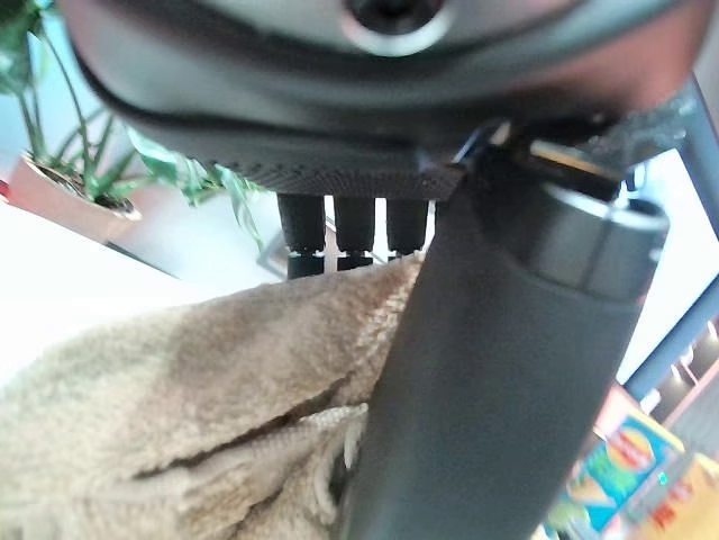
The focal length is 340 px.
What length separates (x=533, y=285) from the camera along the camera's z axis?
0.183 ft

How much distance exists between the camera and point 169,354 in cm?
9.1

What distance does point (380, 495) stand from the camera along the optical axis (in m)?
0.074

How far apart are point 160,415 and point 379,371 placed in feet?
0.185

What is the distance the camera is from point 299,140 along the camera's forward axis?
0.199ft

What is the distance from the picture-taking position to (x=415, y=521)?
0.074 metres

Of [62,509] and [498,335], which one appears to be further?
[62,509]

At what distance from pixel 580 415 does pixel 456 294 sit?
0.032 m

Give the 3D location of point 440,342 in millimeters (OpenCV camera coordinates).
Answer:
(12, 11, 67)

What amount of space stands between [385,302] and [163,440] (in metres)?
0.065

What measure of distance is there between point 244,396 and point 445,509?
53 mm

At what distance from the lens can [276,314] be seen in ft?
0.300

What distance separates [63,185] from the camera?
2.594ft

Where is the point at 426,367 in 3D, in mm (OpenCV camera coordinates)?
(10, 16, 68)

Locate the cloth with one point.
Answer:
(170, 428)

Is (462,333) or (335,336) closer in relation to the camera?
(462,333)

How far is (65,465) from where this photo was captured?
0.082 metres
